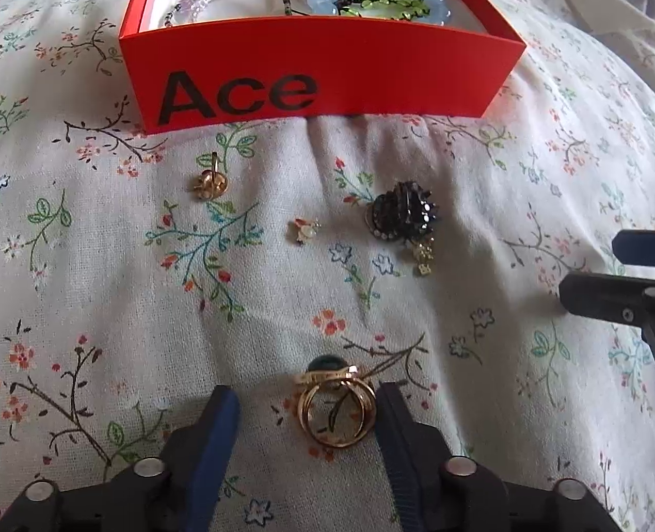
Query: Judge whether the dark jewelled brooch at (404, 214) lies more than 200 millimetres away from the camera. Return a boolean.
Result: false
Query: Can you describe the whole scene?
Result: A pale cloth printed with small flowers and branches is spread out, with a few small pieces of jewellery scattered on it, including a dark, glittery one and gold-coloured ones. A red box with black lettering sits at the top, holding more colourful items. Dark gripper fingers reach in from the bottom, and another dark jointed part shows at the right edge.
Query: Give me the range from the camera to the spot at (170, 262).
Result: Roughly 132 millimetres.
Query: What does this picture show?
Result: Several small pieces of jewellery lie on a floral cloth in front of a red box, with dark gripper fingers on either side of a gold-coloured ring.
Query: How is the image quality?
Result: The picture is a little soft and grainy, but the main objects can still be made out.
